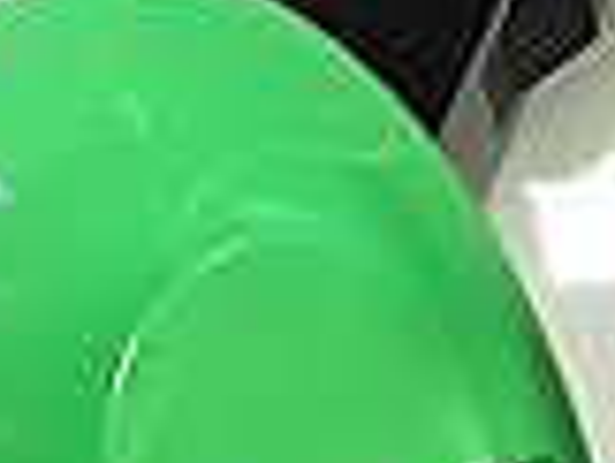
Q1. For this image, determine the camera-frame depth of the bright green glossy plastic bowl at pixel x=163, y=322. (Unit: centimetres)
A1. 20.0

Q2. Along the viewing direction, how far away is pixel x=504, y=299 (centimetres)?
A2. 11.4

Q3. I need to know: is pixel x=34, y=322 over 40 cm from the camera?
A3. no

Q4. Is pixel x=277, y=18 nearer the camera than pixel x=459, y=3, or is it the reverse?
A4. pixel x=277, y=18

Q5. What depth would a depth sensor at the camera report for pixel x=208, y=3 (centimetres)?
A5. 14.7

